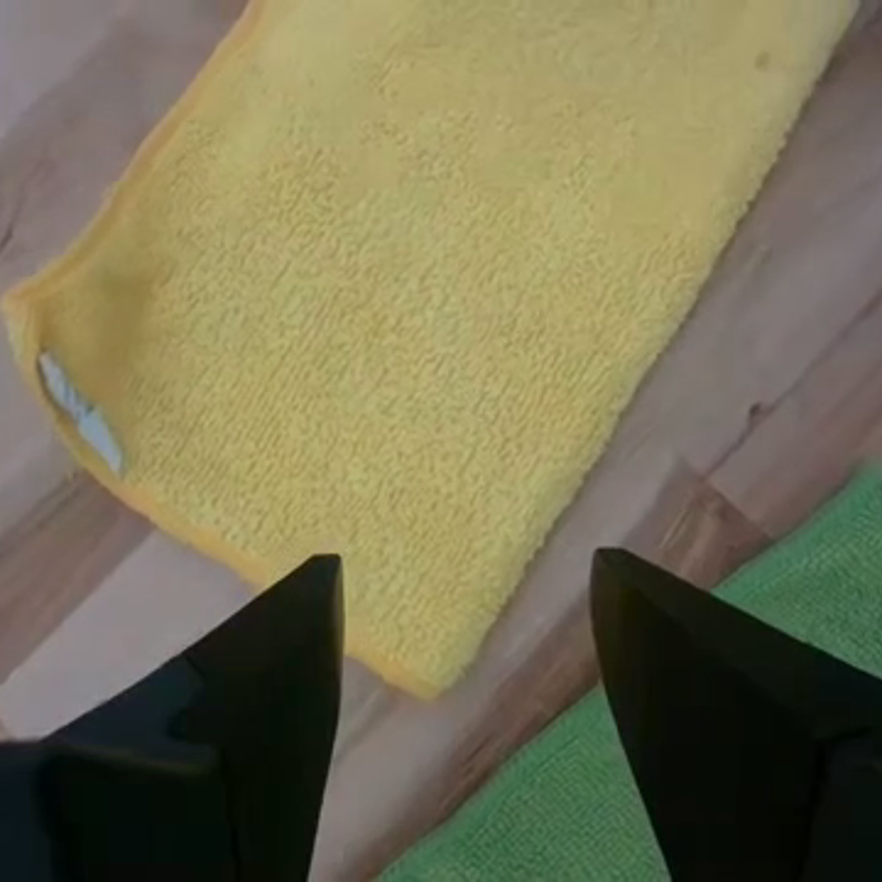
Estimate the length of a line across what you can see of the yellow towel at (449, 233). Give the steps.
Actual span ≈ 16.1 cm
Edges: (199, 76), (651, 360)
Span in the image = √((651 - 199)² + (360 - 76)²) = 534 px
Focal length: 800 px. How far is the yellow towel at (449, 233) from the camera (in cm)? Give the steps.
Depth = focal length · actual span / span in the image = 800 · 16.1 / 534 = 24.1 cm
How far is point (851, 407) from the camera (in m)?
0.208
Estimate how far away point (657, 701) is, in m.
0.084
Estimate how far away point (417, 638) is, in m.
0.210
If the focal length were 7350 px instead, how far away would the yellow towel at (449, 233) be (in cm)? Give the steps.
Depth = focal length · actual span / span in the image = 7350 · 16.1 / 534 = 221.6 cm
